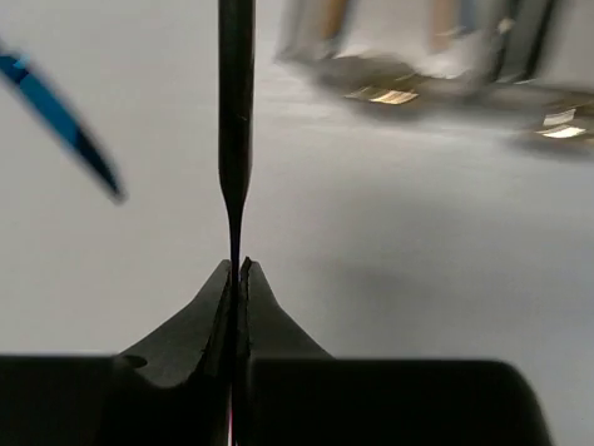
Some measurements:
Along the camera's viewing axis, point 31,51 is 291 millimetres out.
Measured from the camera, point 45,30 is 287 millimetres away.
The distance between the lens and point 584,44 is 231 millimetres.
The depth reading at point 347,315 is 271 millimetres.
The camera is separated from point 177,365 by 71 millimetres.
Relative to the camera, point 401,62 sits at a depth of 248 millimetres.
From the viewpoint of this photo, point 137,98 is 280 millimetres away.
